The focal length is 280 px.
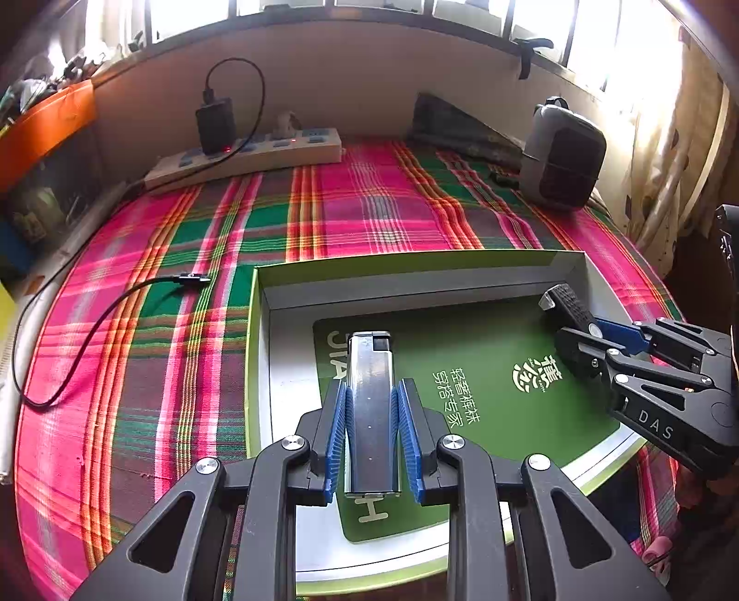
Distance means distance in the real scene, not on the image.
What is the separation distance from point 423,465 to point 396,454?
43mm

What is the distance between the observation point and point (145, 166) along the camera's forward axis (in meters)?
0.313

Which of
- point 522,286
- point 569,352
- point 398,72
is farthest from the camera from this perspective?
point 398,72

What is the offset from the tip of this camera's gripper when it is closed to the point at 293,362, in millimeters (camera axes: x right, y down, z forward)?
(-39, -10, 15)

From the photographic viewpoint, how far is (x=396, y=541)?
0.094 meters

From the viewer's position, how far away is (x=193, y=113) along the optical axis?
28.2 cm

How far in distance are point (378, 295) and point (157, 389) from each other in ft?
0.476

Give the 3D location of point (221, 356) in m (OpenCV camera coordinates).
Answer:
(-0.084, 0.024, 0.145)

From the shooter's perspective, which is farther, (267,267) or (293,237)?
(293,237)

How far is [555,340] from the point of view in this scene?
0.157 metres

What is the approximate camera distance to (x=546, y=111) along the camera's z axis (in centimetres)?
21.1

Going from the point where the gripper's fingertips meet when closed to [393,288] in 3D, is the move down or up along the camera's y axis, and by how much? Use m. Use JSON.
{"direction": "up", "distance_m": 0.050}

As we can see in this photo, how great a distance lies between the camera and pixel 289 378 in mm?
139

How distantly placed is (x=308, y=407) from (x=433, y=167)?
0.321 m

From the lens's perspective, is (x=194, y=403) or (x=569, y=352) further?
(x=569, y=352)

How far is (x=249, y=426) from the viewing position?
9.0 centimetres

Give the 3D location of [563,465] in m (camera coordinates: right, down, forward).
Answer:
(0.109, 0.084, 0.115)

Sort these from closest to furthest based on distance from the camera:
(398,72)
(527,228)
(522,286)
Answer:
(522,286) < (527,228) < (398,72)

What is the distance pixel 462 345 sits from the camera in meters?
0.159

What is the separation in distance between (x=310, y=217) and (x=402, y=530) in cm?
22.4

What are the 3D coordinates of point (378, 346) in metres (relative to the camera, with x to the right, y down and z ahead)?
(0.005, 0.016, 0.137)

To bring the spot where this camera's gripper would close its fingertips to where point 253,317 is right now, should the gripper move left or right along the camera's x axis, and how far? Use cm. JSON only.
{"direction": "left", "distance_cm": 5.3}

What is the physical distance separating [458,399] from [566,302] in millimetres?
101

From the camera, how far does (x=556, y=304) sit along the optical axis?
0.159 metres

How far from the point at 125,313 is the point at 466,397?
0.237m

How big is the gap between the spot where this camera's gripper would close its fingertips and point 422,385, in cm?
3.1
